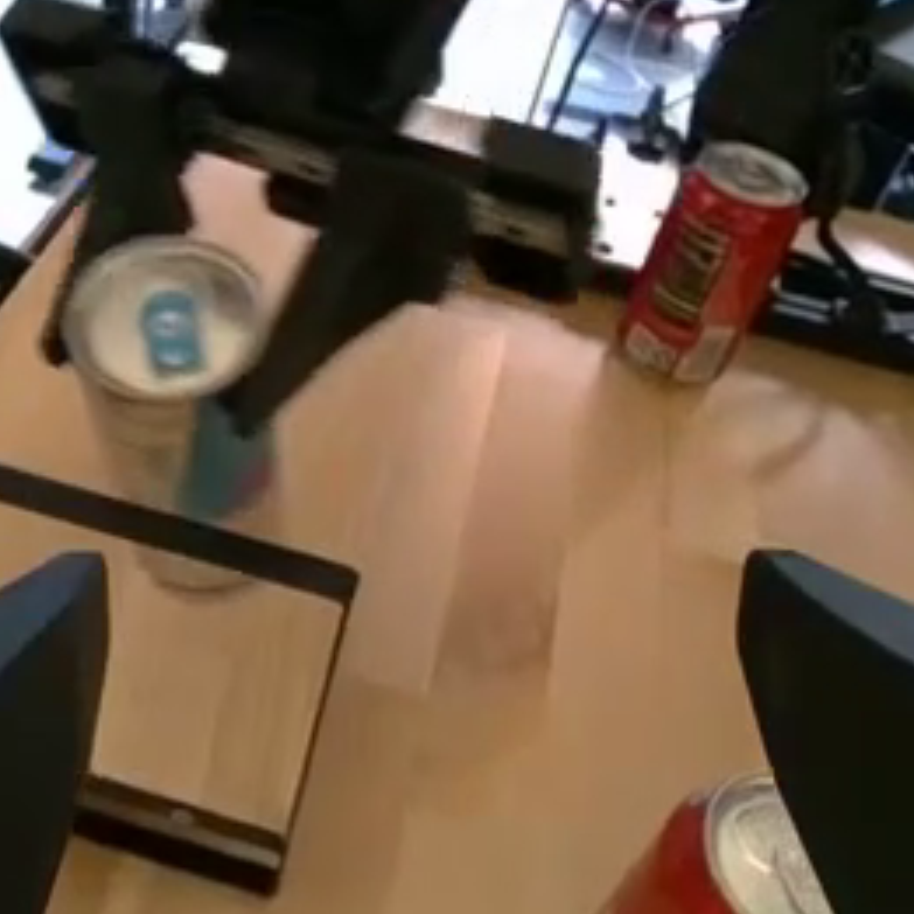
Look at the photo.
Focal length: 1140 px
Looking at the red can at (737, 208), how wide is it? No need to be exact. Say it as you would aloud.
six centimetres

What's the depth to the red can at (737, 208)? No need to be exact. Say it as you would aloud.
fifty-seven centimetres

The red can at (737, 208) — real length? No need to be exact. Say it as you would aloud.
thirteen centimetres

